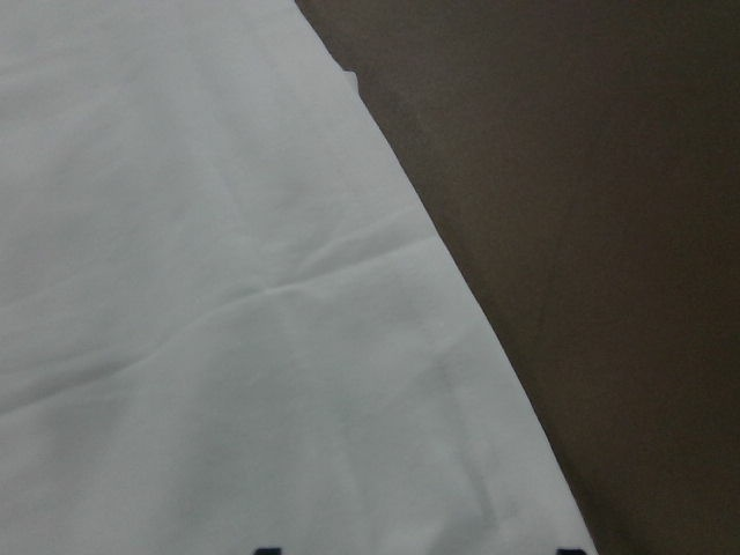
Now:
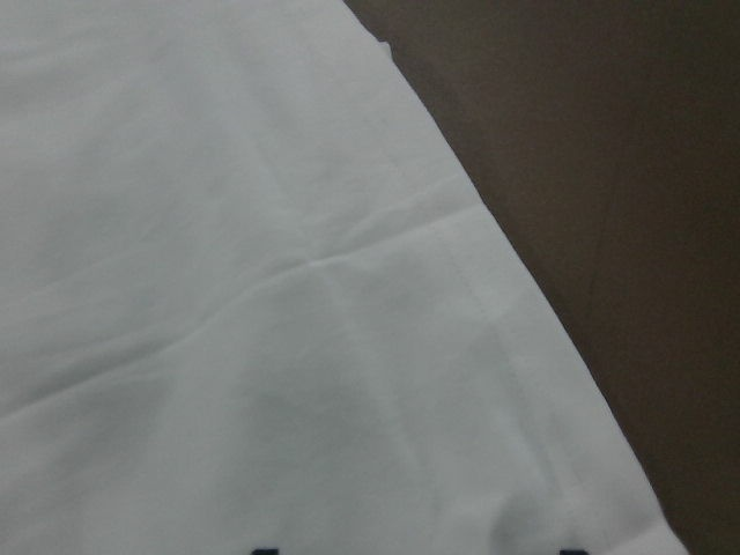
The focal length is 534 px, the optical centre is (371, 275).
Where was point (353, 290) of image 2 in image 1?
[306, 318]
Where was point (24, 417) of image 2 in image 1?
out of view
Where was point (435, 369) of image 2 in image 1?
[381, 399]
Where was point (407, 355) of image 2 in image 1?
[355, 384]
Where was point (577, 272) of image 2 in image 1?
[526, 305]
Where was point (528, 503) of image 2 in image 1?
[464, 534]
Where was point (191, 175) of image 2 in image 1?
[156, 198]
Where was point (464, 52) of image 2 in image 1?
[429, 83]
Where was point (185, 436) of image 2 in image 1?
[136, 458]
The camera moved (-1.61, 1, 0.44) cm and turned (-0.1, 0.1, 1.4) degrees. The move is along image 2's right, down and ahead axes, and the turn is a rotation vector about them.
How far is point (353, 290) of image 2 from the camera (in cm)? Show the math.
Same point in image 1: (306, 318)
Lens distortion: small
Without the rotation = (306, 318) rotated by (0.1, -0.1, -1.4) degrees = (306, 319)
Parallax in x = 306 - 353 = -47 px
Pixels from centre = 306 - 371 = -65 px
Depth = (focal length · move right - pixels from centre · move ahead) / parallax = (534 · (-1.61) - (-65) · 0.44) / (-47) = (-859.74 - (-28.6)) / (-47) = -831.14 / (-47) = 17.7 cm
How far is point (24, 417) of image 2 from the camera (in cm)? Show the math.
Same point in image 1: out of view, so can't triangulate
Estimated depth ≈ 17.7 cm
